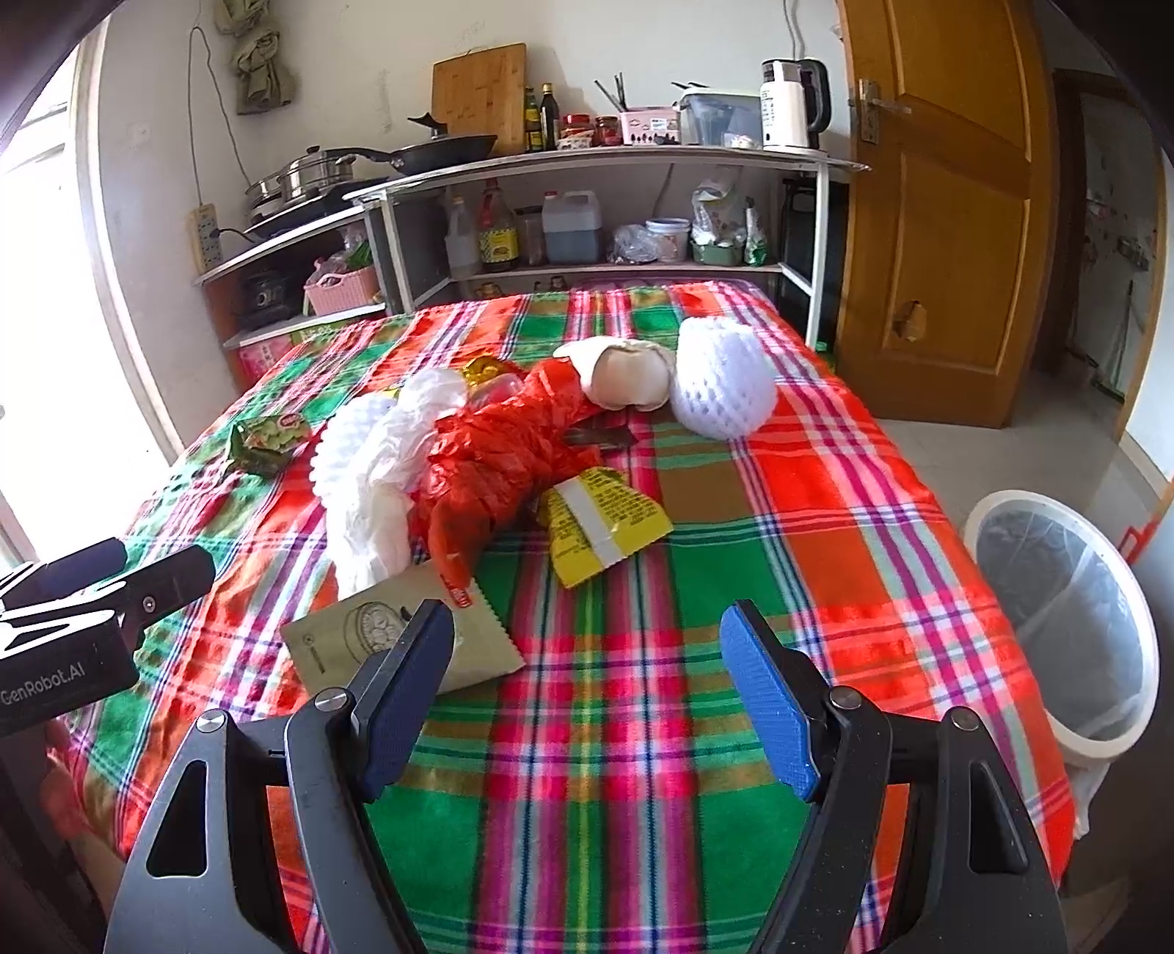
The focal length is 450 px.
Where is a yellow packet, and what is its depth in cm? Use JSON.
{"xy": [596, 521], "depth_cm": 18.4}
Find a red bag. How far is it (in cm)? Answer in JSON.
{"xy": [499, 455], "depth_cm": 17.8}
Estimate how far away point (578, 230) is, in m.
1.107
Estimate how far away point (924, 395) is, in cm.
106.9
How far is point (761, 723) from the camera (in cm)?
8.2
